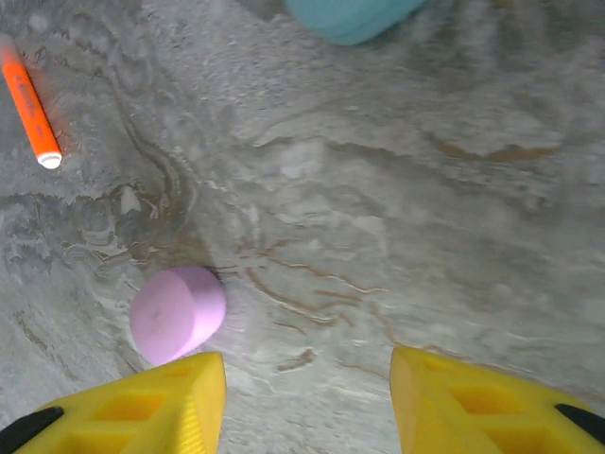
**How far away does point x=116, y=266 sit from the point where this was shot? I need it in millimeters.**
249

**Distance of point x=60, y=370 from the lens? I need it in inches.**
12.1

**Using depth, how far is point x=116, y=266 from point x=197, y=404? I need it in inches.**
8.1

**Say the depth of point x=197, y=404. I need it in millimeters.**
72

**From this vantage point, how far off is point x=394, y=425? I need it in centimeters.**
14.7

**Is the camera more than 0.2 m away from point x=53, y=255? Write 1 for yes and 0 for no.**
1

